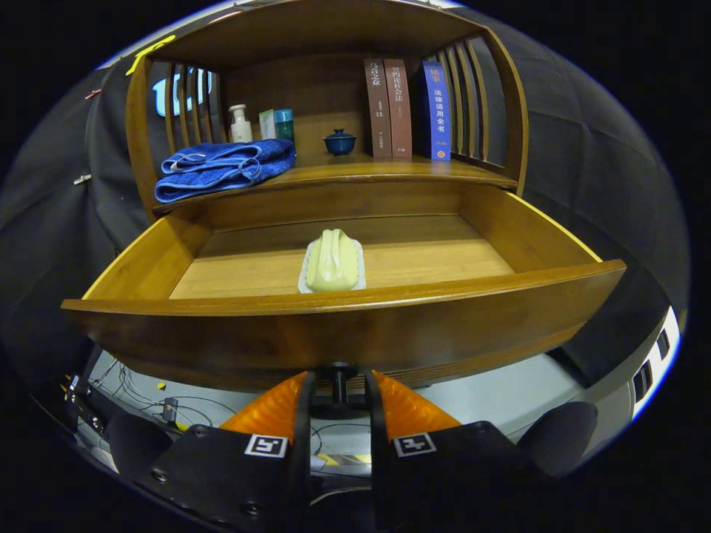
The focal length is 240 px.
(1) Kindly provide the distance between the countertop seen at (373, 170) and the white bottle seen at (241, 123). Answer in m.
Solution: 0.334 metres
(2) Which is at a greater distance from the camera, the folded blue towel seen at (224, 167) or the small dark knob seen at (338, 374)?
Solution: the folded blue towel
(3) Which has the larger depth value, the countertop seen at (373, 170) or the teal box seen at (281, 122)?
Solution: the teal box
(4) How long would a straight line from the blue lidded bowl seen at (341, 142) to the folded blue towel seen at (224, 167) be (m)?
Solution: 0.263 metres
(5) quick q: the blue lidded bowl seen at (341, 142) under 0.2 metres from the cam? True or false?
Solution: false
